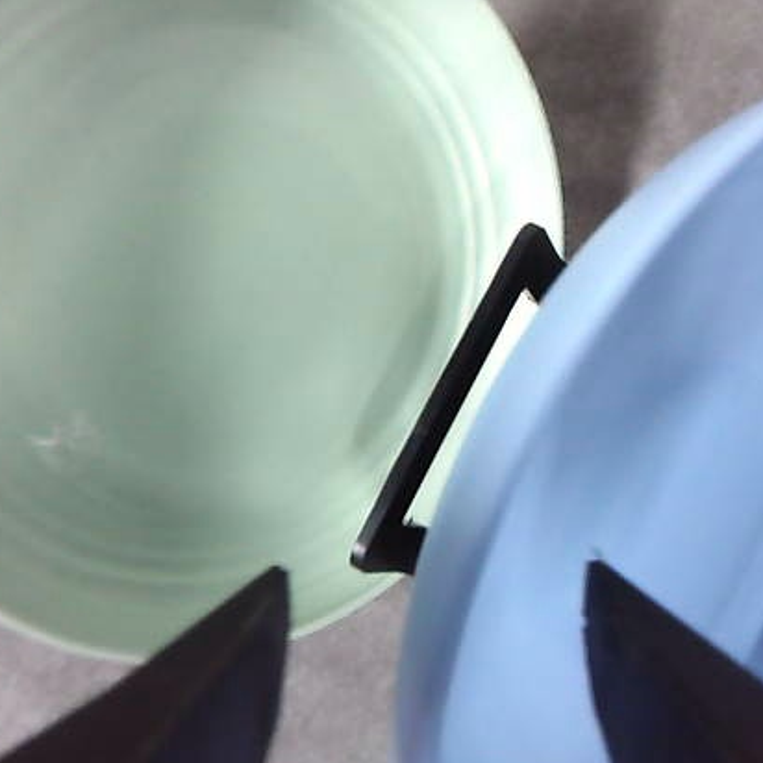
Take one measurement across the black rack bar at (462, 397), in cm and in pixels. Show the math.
Actual size ≈ 10.6 cm
Edge pixels: (376, 573), (544, 232)
Size in pixels = √((544 − 376)² + (573 − 232)²) = 380 px
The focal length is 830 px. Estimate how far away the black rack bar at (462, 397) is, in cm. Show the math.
Distance = focal length × actual size / size in pixels = 830 × 10.6 / 380 = 23.2 cm
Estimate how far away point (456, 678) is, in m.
0.132
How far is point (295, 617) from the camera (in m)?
0.248
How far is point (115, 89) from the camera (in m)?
0.195
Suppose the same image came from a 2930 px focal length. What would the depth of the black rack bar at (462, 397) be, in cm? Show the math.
Distance = focal length × actual size / size in pixels = 2930 × 10.6 / 380 = 81.7 cm
